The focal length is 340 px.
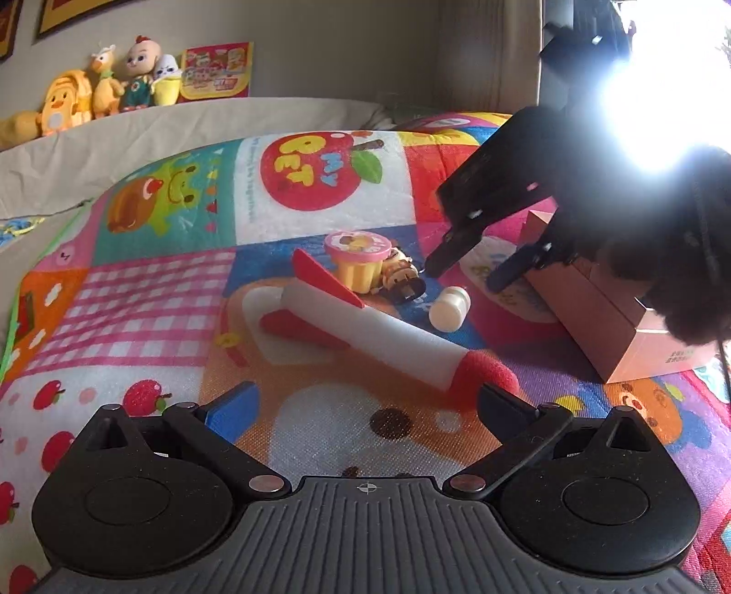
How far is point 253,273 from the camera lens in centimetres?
31.1

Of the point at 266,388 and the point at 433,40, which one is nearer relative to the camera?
the point at 266,388

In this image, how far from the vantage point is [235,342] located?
0.726 ft

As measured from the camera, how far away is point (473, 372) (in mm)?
177

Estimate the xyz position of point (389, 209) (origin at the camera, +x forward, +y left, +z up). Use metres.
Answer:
(0.371, -0.025, 0.101)

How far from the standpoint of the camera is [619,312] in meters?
0.202

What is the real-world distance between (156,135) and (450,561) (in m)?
1.113

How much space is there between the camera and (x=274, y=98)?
83.0 centimetres

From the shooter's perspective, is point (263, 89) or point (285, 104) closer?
point (285, 104)

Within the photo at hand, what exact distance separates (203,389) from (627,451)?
0.660 ft

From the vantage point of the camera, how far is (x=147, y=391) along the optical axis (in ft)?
0.557

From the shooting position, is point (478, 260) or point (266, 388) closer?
point (266, 388)

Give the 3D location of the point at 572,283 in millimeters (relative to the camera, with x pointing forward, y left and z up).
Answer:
(263, -182, 16)

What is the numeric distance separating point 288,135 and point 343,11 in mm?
901

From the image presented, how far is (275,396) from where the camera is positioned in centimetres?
18.4

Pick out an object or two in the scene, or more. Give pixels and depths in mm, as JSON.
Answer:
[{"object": "pink cardboard box", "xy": [607, 329], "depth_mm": 213}]

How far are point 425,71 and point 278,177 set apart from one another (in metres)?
0.970

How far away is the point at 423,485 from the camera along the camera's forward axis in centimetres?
6.1
